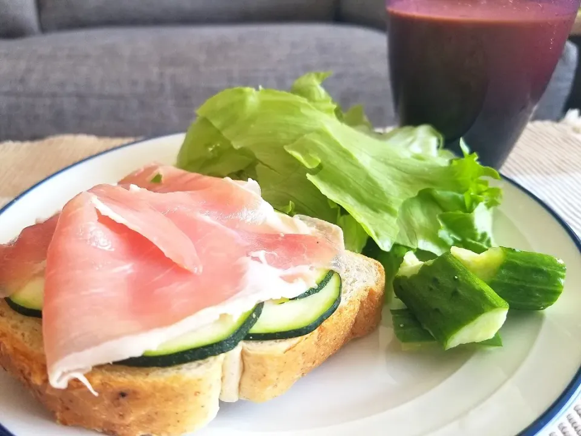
> Give an estimate of the distance between the cucumber stick seen at (450, 300) and the cured ham seen at (161, 271). Report lengths in centimetres.
9.8 centimeters
> Which of the spot at (255, 284) and the spot at (353, 275) is at the front, depth-wise?
the spot at (255, 284)
> Where along the depth axis is the cucumber stick seen at (450, 300), counting from the camera? Report lengths in centimetres.
26.8 centimeters
> Estimate the distance between the camera and the cured ham seen at (161, 271). Report lengths in centimetres.
25.0 centimeters
> Is the spot at (420, 81) or the spot at (210, 289) the nearer one?
the spot at (210, 289)
